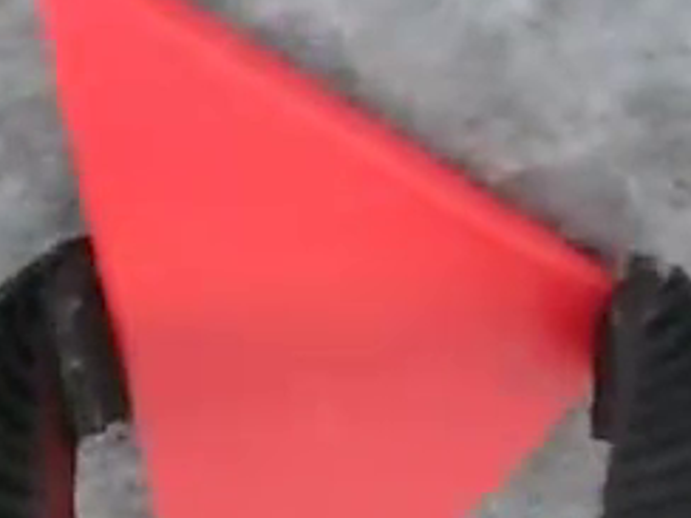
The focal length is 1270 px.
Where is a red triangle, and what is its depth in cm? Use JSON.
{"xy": [349, 332], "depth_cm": 11.2}
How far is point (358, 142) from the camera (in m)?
0.11
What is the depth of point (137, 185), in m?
0.10
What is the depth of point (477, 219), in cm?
11.1
